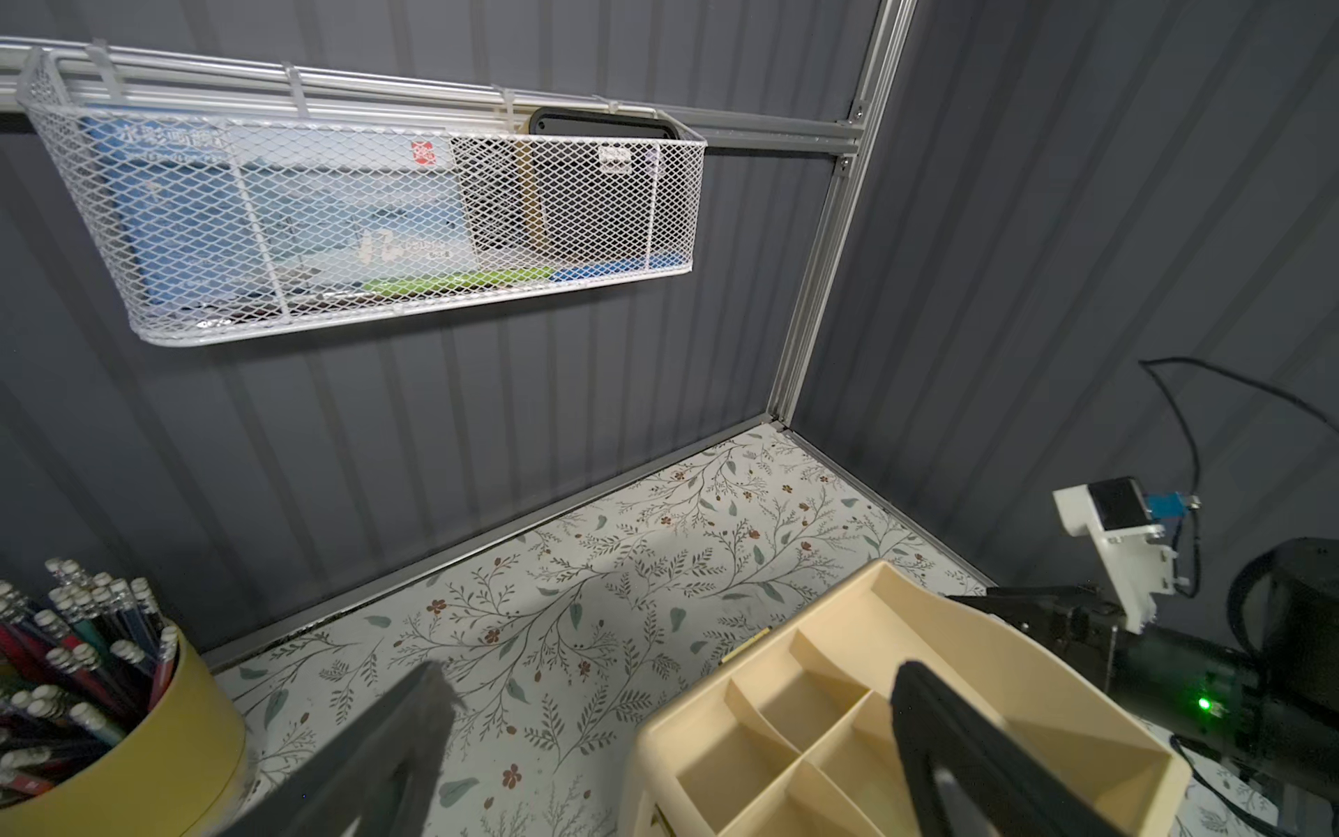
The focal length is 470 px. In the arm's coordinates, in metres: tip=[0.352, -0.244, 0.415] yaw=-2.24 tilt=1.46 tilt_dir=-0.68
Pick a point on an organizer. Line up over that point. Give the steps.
Organizer: pixel (267, 224)
Where the gripper would land: below the image
Error right in the image ≈ -0.251 m
Error up in the image ≈ 0.251 m
Image right, in the arm's axes = (cos(yaw), sin(yaw)) = (cos(-2.24), sin(-2.24)) = (-0.620, -0.784)
Image up, in the arm's axes = (-sin(yaw), cos(yaw)) = (0.784, -0.620)
Move = error right × image right + error up × image up = -0.251 × (-0.620, -0.784) + 0.251 × (0.784, -0.620) = (0.352, 0.041) m
New position = tip + move = (0.352, -0.244) + (0.352, 0.041) = (0.704, -0.203) m
Distance to move = √(0.352² + 0.041²) = 0.354 m
Lined up already (within 0.02 m)? 0.354 ≥ 0.02, so no
